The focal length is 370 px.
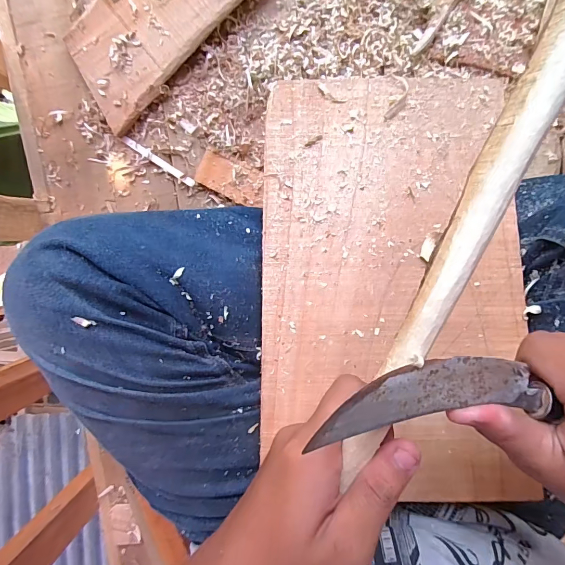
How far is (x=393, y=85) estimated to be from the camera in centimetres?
30.4

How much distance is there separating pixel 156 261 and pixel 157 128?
11.03 inches

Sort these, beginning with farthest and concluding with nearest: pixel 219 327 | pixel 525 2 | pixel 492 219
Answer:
1. pixel 525 2
2. pixel 219 327
3. pixel 492 219

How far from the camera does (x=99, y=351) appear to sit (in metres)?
0.25

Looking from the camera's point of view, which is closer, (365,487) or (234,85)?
(365,487)

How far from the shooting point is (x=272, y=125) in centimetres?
30.0

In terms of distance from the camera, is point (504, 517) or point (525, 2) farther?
point (525, 2)

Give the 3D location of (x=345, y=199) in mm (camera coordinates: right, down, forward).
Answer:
(49, -65, 291)

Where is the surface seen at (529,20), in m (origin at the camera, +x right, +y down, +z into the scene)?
(0.269, -0.286, 0.403)

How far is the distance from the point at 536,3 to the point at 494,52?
6.1 centimetres

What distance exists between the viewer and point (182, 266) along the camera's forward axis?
0.871ft

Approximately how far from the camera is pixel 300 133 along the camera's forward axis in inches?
11.78

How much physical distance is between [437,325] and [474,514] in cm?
24.8

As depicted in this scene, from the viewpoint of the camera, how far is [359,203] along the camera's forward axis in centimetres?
29.1

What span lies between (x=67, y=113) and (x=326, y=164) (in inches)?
14.74

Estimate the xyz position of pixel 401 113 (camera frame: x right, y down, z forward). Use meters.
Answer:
(0.097, -0.138, 0.301)

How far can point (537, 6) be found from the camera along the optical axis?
399mm

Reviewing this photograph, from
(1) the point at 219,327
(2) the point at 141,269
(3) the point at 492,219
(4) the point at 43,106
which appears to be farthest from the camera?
(4) the point at 43,106

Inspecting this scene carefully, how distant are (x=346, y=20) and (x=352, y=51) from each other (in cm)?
3.4

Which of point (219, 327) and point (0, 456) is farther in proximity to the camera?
point (0, 456)

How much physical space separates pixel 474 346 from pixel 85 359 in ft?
0.92

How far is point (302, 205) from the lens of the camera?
290 millimetres

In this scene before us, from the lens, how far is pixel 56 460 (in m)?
1.53
